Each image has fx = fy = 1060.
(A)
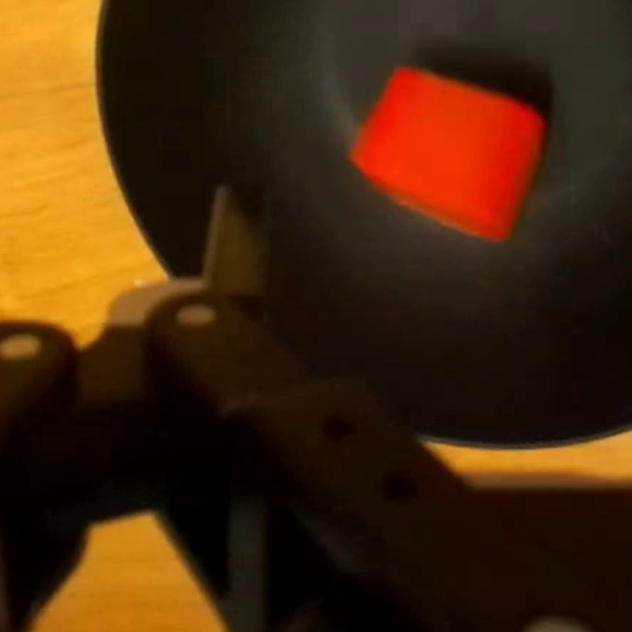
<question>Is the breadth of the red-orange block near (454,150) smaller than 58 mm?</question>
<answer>Yes</answer>
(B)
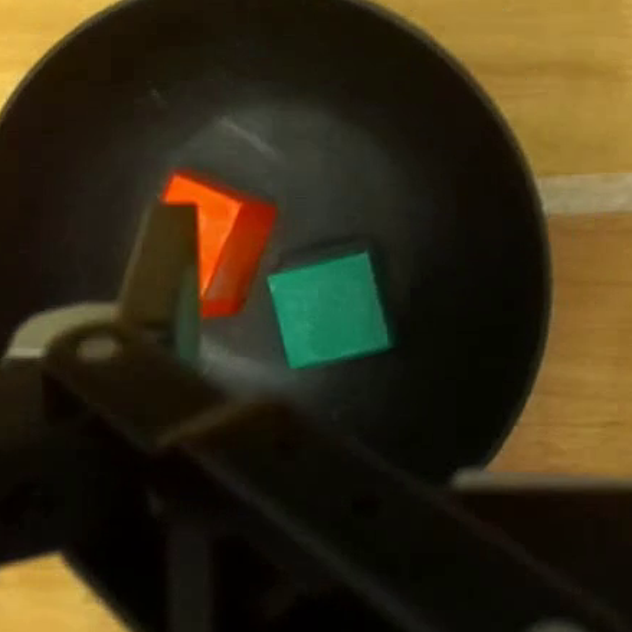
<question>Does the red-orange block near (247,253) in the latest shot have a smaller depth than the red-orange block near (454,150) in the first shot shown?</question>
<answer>No</answer>
